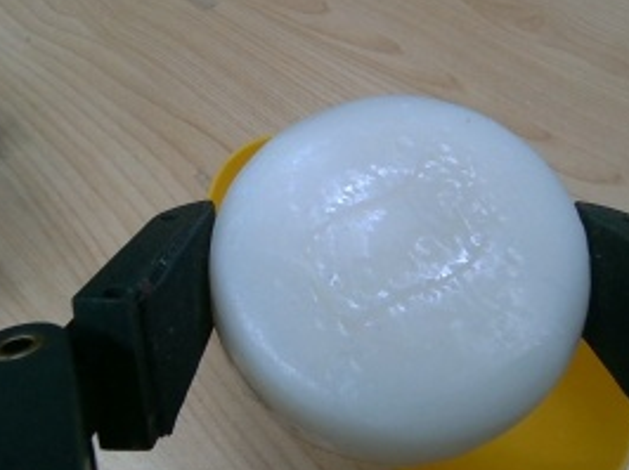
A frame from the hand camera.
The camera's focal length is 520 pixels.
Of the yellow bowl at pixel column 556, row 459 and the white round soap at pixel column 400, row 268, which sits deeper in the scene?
The yellow bowl is deeper.
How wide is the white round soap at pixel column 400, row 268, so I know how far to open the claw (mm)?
60 millimeters
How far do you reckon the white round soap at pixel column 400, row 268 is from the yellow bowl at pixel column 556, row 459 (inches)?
About 2.8 inches apart.
